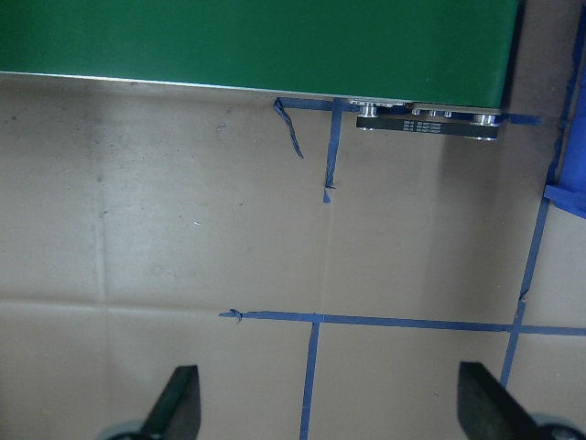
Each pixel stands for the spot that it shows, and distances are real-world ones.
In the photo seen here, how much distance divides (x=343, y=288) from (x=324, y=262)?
39 mm

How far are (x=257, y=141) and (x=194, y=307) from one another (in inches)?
8.01

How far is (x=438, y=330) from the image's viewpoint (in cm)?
50.3

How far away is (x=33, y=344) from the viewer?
500 millimetres

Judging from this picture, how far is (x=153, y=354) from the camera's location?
0.51 m

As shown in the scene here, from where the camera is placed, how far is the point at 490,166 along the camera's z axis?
1.491 ft

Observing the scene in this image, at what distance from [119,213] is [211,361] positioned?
0.670 feet

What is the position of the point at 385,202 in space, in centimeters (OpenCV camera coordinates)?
(9.8, -1.9, 46.3)

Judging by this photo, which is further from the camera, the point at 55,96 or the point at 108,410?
the point at 108,410

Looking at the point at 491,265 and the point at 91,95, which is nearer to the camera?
the point at 91,95

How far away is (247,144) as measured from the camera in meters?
0.45

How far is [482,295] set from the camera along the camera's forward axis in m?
0.49

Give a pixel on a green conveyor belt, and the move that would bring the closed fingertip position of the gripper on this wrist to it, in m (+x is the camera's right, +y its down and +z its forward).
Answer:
(256, 36), offset (-0.043, -0.210, 0.192)

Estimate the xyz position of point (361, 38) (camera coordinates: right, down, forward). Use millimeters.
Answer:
(55, -151, 354)

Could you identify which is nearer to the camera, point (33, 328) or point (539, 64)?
point (539, 64)

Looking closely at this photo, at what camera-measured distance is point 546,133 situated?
44.6 centimetres

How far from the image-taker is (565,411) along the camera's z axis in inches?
21.12

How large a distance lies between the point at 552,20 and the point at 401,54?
185 millimetres
